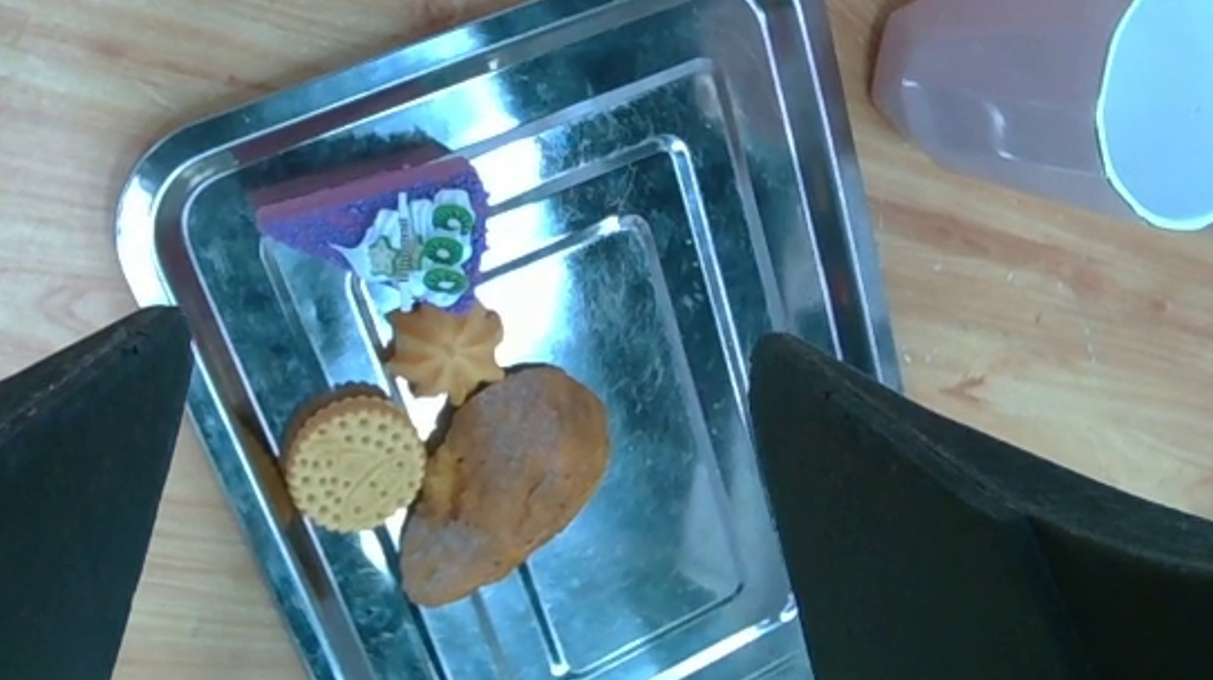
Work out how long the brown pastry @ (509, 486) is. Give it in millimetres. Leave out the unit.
96
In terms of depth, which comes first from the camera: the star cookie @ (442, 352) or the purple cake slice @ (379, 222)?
purple cake slice
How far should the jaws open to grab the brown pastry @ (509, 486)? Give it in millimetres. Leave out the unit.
55
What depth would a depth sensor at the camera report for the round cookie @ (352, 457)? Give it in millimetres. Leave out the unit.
329
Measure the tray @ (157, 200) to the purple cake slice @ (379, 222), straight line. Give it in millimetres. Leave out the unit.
70
